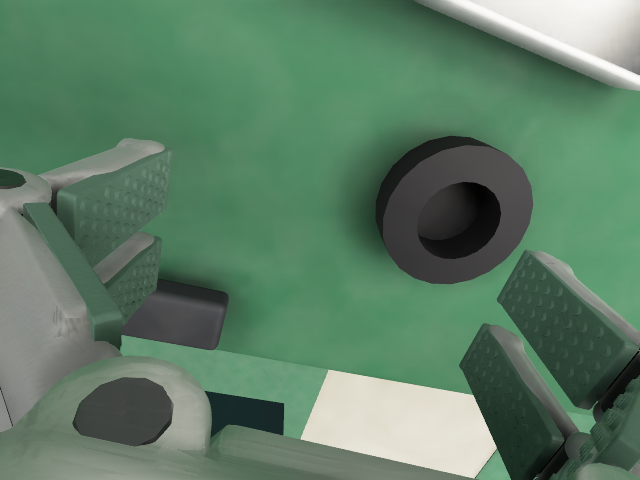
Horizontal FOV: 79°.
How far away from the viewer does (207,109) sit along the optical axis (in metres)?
0.218

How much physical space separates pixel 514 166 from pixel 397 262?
8.5 centimetres

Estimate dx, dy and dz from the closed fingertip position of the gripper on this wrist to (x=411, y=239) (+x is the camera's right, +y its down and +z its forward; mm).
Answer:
(50, -10, 103)

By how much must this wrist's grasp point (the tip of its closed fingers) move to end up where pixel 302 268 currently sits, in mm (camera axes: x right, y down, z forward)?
(-16, 10, 140)

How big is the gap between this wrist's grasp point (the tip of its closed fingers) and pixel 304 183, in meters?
0.122

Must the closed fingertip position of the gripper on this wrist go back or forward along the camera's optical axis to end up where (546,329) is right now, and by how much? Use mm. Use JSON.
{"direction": "back", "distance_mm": 24}

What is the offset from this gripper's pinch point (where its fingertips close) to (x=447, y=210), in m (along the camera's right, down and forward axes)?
(0.079, -0.029, 0.124)

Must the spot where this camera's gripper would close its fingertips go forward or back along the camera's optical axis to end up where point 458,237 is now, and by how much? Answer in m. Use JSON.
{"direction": "forward", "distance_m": 0.130}

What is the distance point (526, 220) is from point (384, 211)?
0.087m

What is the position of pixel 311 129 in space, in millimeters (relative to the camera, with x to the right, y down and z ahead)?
(-5, -65, 227)

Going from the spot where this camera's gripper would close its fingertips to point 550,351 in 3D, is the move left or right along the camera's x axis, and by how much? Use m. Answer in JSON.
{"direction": "right", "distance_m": 0.056}

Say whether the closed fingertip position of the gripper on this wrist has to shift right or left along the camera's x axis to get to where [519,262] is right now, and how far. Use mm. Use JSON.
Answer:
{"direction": "right", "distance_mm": 59}

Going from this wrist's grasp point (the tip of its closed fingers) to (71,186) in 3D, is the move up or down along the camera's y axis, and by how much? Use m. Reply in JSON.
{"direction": "up", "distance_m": 0.020}

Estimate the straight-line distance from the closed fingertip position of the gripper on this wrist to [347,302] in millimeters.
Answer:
161

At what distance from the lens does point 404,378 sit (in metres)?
0.324

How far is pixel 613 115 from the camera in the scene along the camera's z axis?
234mm

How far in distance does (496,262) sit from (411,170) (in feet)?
0.283

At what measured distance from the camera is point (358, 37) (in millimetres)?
206

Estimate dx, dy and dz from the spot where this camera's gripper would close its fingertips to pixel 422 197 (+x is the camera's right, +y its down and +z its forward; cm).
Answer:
(5.4, -3.4, 9.1)

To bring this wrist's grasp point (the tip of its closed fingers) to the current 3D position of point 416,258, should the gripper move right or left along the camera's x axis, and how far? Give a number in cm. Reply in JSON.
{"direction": "right", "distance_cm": 5.5}
